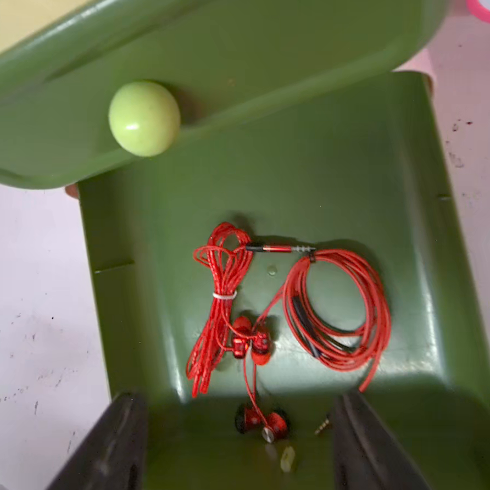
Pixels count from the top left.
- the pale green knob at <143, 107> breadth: 2.4 cm
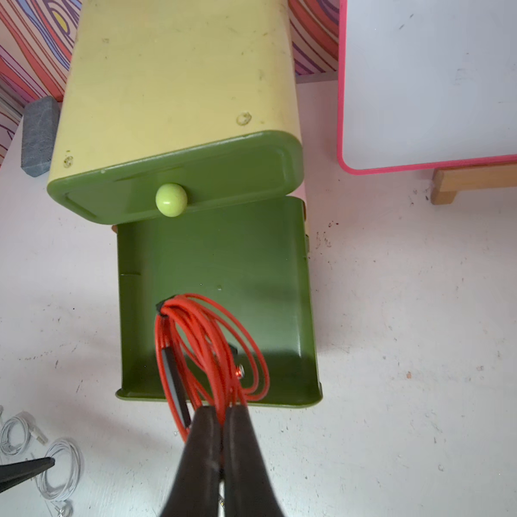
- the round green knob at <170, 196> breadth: 2.3 cm
